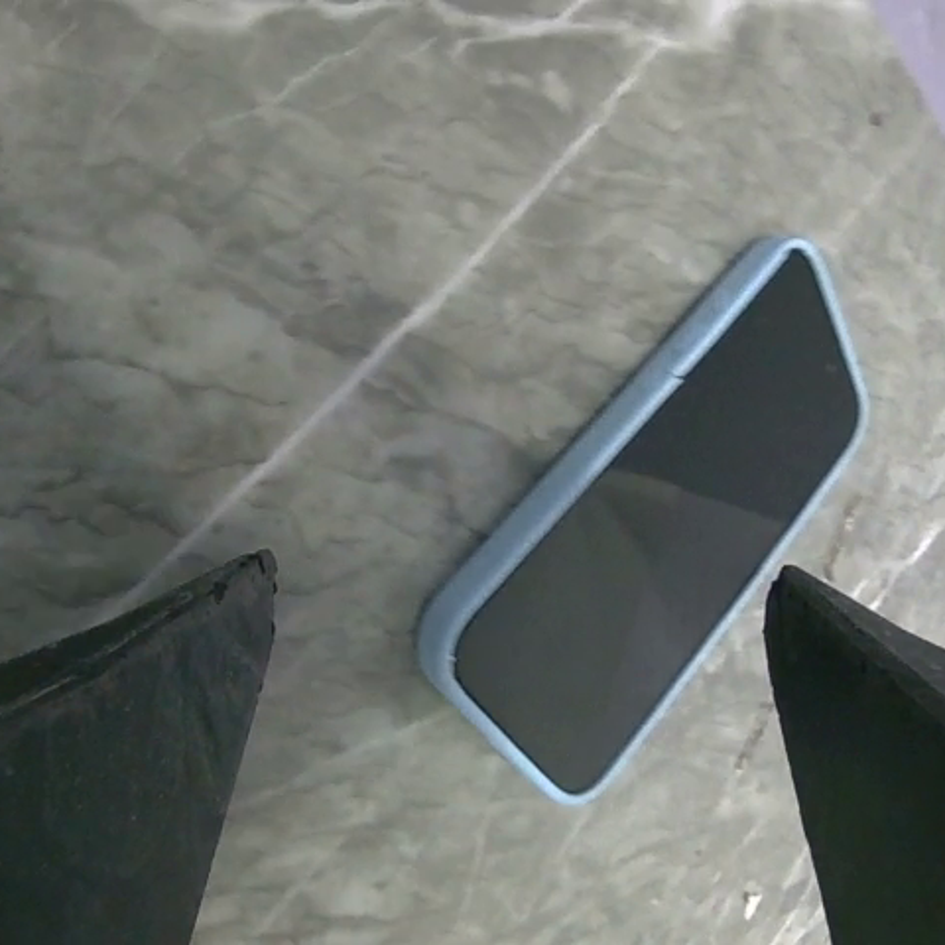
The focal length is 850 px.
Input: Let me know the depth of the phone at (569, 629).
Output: Approx. 19.9 centimeters
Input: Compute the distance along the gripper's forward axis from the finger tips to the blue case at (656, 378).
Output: Approx. 6.5 centimeters
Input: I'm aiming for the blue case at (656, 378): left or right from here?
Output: Right
